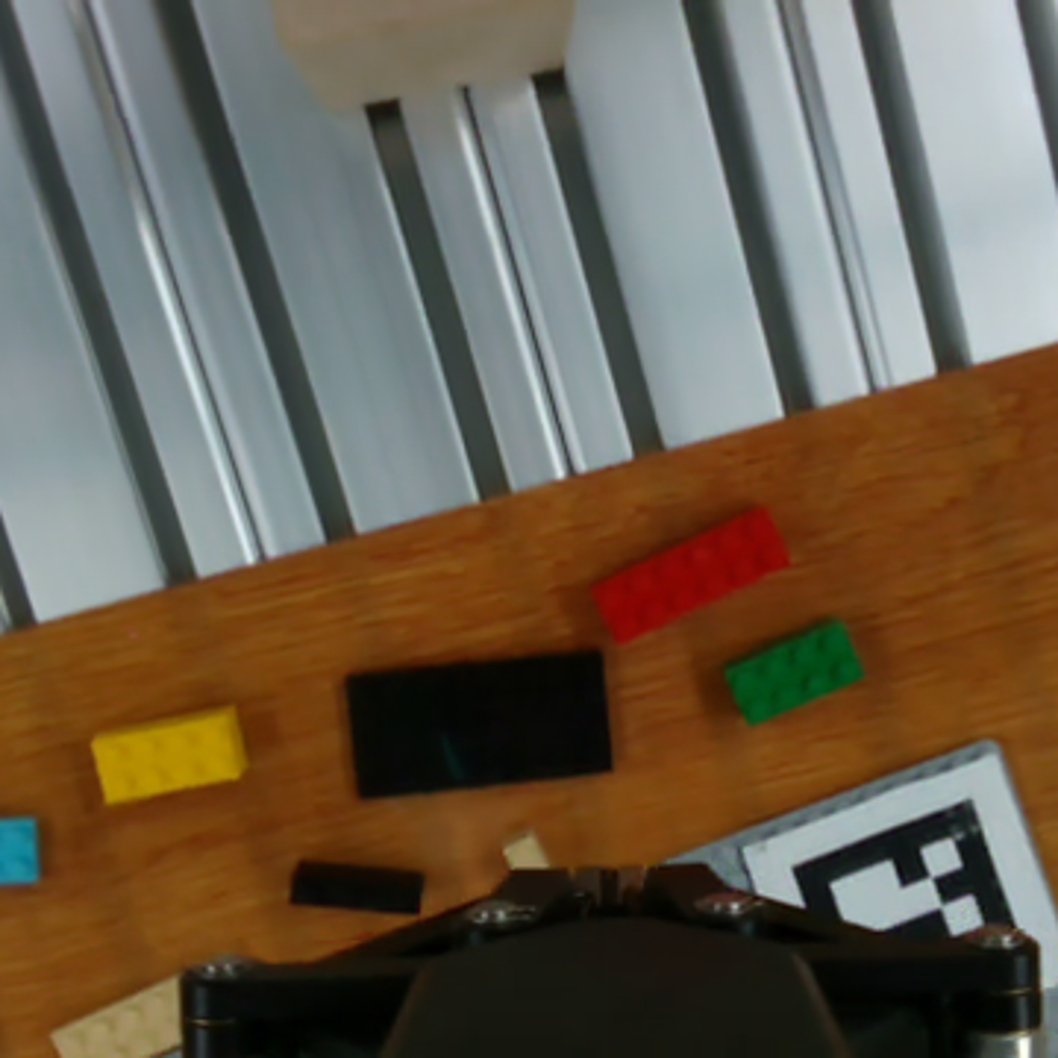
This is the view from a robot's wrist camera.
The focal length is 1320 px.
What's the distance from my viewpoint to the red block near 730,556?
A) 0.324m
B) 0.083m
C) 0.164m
A
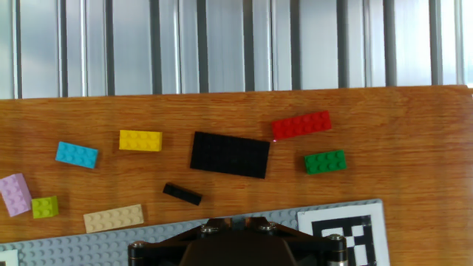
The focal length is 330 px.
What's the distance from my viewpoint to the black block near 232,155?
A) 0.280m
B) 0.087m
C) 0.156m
A
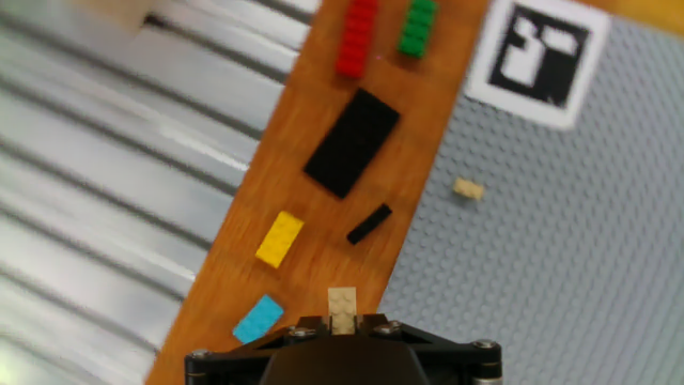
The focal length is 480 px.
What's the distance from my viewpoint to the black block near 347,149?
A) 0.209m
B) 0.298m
B
